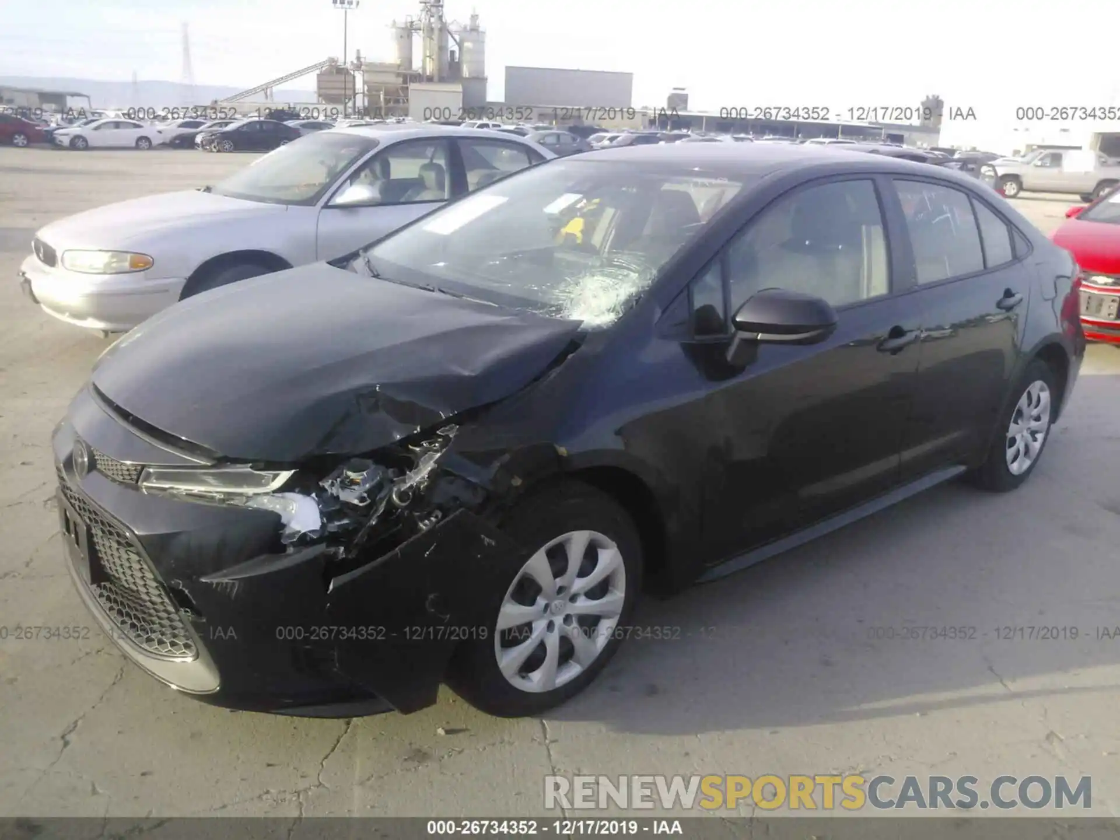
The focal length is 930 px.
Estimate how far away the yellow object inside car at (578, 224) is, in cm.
365.2
